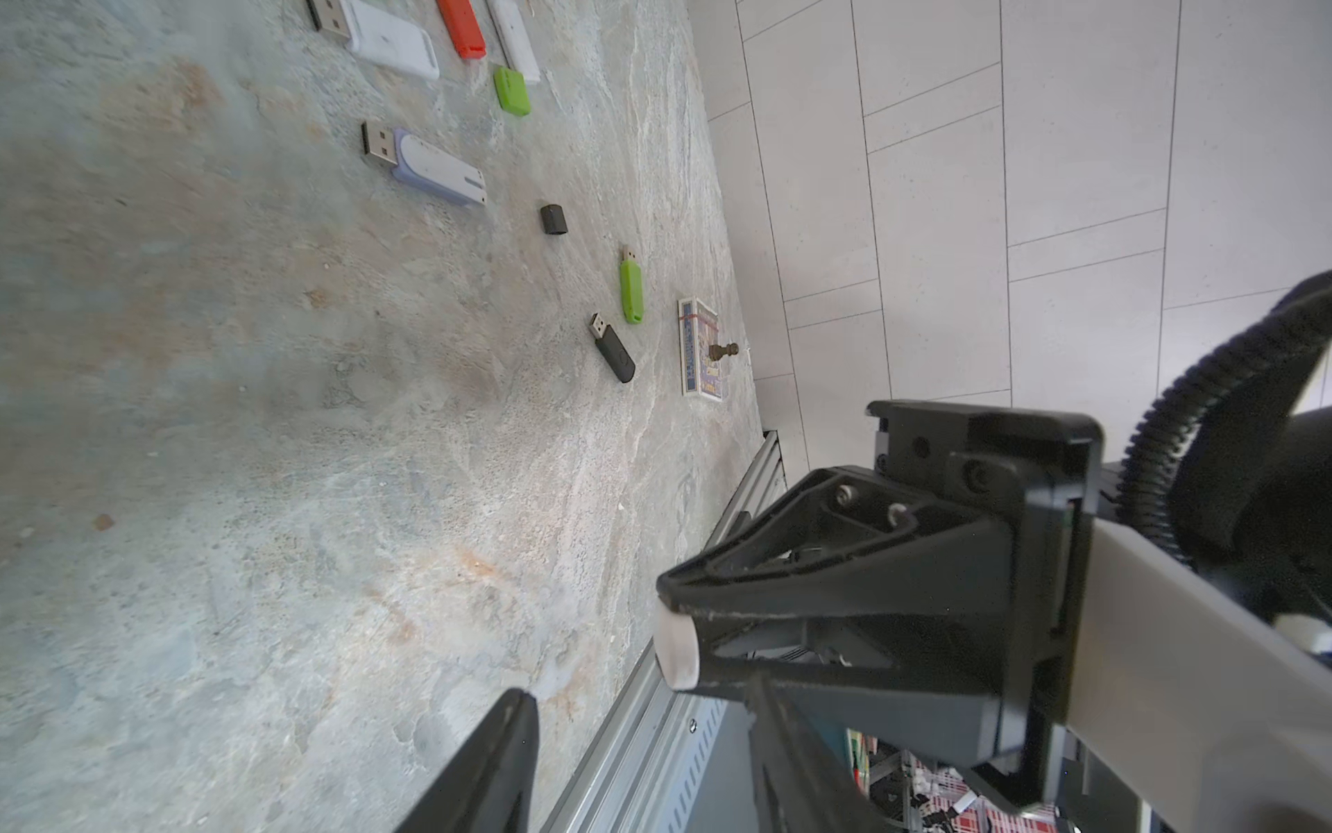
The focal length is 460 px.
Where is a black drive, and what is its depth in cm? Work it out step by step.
Location: (613, 352)
Opposite edges: (592, 317), (631, 380)
Apparent span = √((631 − 592)² + (380 − 317)²) = 74 px
Physical span ≈ 5.0 cm
Distance = focal length × physical span ÷ apparent span = 460 × 5.0 ÷ 74 = 31.1 cm
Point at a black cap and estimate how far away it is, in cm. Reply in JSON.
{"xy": [554, 219], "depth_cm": 27.6}
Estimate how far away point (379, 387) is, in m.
0.18
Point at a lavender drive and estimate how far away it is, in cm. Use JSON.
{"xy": [431, 167], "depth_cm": 20.0}
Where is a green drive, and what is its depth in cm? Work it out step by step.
Location: (631, 288)
Opposite edges: (628, 247), (634, 323)
Apparent span = √((634 − 628)² + (323 − 247)²) = 76 px
Physical span ≈ 5.5 cm
Distance = focal length × physical span ÷ apparent span = 460 × 5.5 ÷ 76 = 33.3 cm
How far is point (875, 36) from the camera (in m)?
0.51
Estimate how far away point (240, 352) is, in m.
0.14
